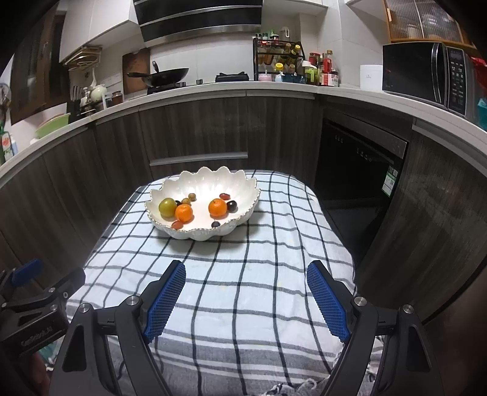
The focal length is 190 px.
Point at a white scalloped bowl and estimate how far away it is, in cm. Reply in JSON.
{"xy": [207, 183], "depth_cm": 55.1}
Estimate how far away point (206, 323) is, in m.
0.247
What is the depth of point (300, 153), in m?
0.998
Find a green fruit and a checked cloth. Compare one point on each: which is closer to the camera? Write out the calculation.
Green fruit: pixel (168, 205), depth ≈ 42.7 cm
Checked cloth: pixel (246, 329), depth ≈ 23.8 cm
Comparison: 23.8 < 42.7
Closer: checked cloth
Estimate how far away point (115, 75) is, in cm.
98.5
